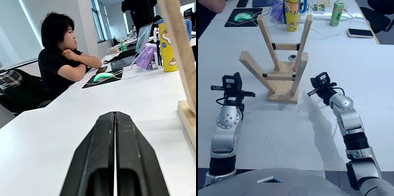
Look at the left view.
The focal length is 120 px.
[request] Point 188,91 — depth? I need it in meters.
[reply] around 0.185 meters
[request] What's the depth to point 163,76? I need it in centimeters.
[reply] around 50.5 centimeters
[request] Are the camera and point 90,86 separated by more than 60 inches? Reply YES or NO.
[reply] NO
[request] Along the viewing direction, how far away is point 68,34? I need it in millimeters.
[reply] around 975 millimeters
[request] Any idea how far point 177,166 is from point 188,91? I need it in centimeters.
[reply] around 11.7 centimeters
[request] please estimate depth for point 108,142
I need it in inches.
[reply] around 2.4 inches
